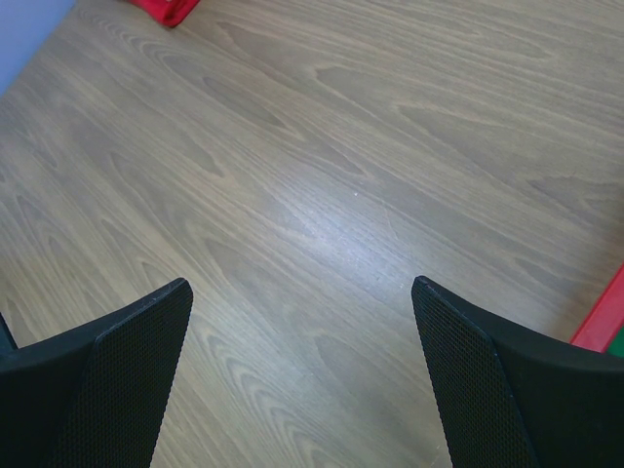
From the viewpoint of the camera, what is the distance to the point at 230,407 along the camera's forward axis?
330 mm

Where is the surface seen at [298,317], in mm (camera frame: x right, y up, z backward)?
(-14, -70, -332)

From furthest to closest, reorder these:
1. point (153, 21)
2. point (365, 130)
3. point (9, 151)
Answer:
1. point (9, 151)
2. point (153, 21)
3. point (365, 130)

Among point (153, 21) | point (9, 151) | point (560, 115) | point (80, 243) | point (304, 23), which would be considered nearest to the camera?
point (560, 115)

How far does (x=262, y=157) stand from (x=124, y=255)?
0.642ft

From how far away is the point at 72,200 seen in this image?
50.0 cm

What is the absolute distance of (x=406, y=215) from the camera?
323mm

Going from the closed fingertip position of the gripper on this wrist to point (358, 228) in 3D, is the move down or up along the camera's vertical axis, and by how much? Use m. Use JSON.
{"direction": "up", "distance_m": 0.026}

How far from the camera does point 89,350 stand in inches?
3.30

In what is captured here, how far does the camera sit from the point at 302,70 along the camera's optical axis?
418 millimetres

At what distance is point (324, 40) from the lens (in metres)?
0.420

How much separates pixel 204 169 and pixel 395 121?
21.3 centimetres

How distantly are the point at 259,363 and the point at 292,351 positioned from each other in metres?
0.033

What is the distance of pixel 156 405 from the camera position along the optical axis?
117mm

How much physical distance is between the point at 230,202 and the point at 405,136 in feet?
0.609

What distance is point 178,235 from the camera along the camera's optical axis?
1.349ft

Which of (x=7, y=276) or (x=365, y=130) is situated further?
(x=7, y=276)

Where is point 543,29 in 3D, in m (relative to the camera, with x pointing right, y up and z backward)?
(0.199, 0.179, -0.328)

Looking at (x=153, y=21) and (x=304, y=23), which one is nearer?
(x=304, y=23)

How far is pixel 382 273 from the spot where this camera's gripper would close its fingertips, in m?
0.179

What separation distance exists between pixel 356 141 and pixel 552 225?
0.180 meters

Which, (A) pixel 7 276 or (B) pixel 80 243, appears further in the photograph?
(A) pixel 7 276

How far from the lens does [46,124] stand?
0.583 meters

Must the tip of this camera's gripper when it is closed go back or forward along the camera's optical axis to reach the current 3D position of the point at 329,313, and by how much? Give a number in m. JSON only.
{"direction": "forward", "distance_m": 0.174}

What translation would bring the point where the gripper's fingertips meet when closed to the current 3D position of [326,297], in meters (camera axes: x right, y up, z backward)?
(0.016, -0.033, -0.179)

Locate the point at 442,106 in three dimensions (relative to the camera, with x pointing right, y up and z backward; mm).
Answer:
(114, 116, -342)

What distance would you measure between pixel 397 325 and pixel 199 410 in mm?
193
